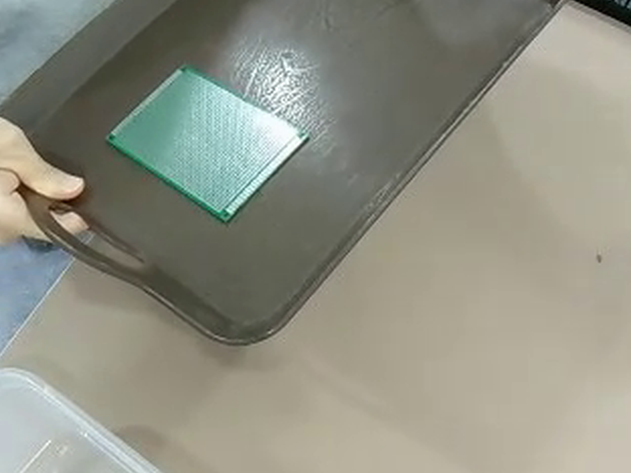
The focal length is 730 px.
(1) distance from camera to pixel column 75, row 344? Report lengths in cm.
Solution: about 60.8cm
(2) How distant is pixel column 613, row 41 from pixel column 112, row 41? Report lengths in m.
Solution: about 0.515m
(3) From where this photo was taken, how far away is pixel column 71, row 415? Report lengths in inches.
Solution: about 18.8in
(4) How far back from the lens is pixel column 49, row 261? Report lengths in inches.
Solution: about 64.8in
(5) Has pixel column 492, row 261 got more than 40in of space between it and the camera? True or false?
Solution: false
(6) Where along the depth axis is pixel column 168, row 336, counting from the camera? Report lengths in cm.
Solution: about 60.4cm
